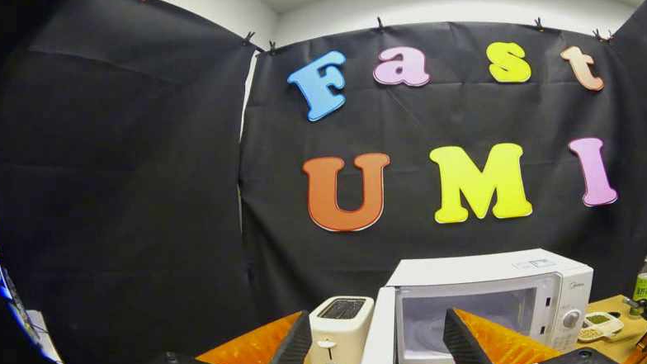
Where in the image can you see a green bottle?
(645, 281)

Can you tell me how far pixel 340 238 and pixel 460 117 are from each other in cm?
64.6

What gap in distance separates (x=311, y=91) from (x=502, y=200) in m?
0.87

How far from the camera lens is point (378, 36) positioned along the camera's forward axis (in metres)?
1.01

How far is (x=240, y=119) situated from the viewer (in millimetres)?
1032

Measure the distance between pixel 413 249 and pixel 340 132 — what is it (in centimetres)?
53.9

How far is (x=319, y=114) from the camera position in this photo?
1016 mm

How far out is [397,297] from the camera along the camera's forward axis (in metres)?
0.39

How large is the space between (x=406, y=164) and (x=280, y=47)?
3.075 feet

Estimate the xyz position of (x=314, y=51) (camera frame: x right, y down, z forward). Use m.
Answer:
(-0.074, -0.689, 1.103)

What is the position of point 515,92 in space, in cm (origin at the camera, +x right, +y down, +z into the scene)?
(69.3, -40.9, 75.1)

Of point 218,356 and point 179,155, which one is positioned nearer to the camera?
point 218,356

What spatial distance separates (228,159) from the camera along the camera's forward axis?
96.7 centimetres

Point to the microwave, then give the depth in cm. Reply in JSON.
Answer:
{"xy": [511, 297], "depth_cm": 38.8}

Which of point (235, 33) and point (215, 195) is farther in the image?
point (235, 33)

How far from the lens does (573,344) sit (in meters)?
0.23

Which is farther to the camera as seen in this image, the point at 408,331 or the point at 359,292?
the point at 359,292

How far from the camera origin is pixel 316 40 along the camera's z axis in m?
1.12

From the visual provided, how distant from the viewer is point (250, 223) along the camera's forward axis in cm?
97.3
